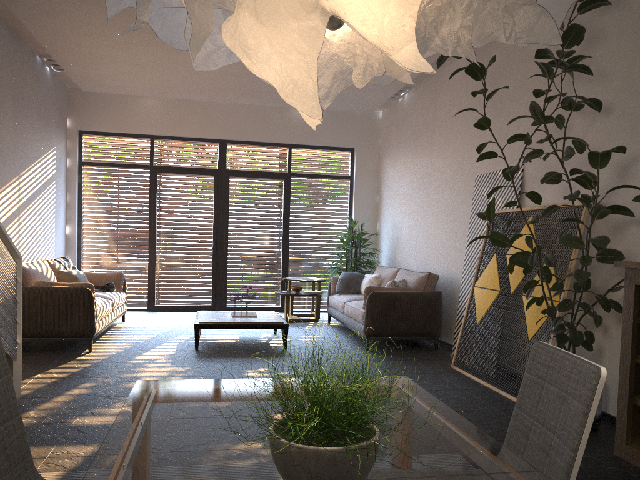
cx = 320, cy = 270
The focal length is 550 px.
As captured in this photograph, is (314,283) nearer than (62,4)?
No

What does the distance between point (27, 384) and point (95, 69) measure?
15.1 feet

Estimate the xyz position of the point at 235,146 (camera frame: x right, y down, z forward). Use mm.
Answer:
(-1439, -2105, 9402)

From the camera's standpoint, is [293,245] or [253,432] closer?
[253,432]

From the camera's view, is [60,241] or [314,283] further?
[314,283]

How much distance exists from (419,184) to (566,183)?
3357 mm

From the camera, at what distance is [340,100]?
852 centimetres

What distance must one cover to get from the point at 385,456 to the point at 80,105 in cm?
896

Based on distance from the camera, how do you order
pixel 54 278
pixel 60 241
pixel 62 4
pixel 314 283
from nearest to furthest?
1. pixel 62 4
2. pixel 54 278
3. pixel 60 241
4. pixel 314 283

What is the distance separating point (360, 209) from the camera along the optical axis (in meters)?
9.69

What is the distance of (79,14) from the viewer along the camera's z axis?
216 inches

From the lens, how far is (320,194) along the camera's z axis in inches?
383

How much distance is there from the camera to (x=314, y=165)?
31.8ft

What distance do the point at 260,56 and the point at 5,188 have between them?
245 inches

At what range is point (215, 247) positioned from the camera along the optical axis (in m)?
9.36

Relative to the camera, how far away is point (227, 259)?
9.41m

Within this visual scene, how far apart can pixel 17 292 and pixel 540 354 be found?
11.9 feet

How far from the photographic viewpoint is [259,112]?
9281 millimetres

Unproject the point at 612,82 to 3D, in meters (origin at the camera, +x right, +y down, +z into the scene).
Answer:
(2.13, -1.37, 4.02)

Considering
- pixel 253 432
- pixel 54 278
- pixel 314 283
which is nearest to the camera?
pixel 253 432

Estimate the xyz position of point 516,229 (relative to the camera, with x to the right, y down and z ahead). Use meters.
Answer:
(1.80, -0.37, 5.08)

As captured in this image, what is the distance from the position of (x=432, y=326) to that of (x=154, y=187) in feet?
17.2

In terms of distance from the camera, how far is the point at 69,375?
15.9 feet
